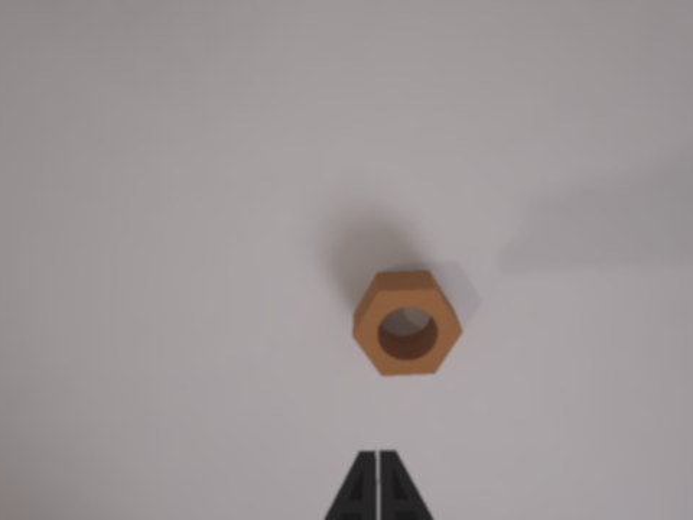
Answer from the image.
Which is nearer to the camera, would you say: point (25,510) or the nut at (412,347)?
The nut at (412,347) is nearer.

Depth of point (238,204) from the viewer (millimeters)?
Maybe 198 millimeters.

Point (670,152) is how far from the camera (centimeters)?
Maybe 18.5 centimeters.

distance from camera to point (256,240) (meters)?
I'd say 0.203 meters.

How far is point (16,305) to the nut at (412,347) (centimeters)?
It comes to 17.0 centimeters.

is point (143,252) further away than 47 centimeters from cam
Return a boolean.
False

